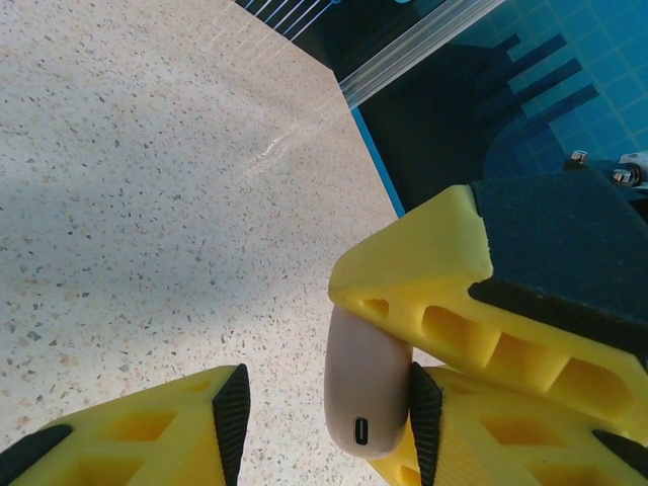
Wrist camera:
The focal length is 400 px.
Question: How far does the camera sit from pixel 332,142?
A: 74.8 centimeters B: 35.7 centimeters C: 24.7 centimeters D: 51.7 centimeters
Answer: D: 51.7 centimeters

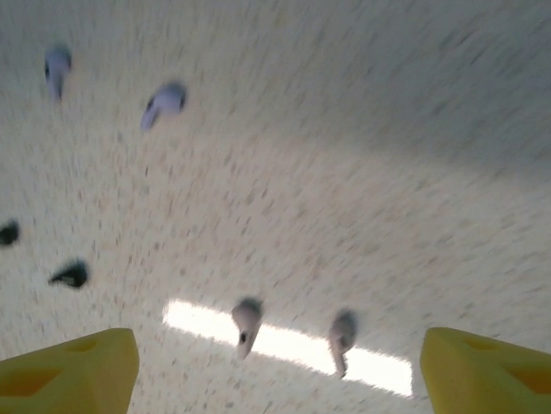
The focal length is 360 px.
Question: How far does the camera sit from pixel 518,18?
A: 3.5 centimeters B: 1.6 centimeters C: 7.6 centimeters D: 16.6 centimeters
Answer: D: 16.6 centimeters

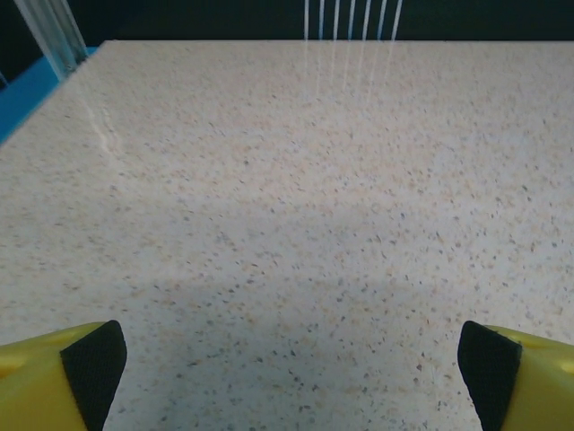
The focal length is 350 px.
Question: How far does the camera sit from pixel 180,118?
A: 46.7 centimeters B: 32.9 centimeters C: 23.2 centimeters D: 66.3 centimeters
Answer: B: 32.9 centimeters

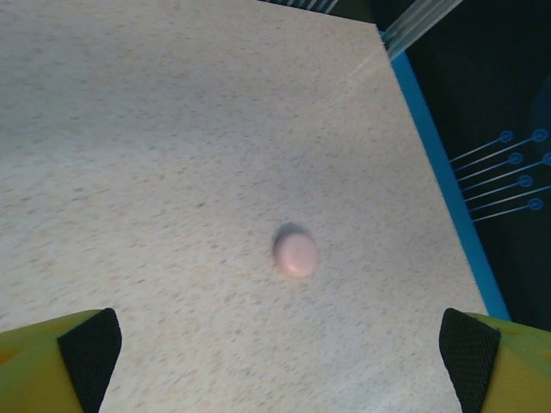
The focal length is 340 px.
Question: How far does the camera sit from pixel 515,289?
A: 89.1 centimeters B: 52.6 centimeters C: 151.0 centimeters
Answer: B: 52.6 centimeters

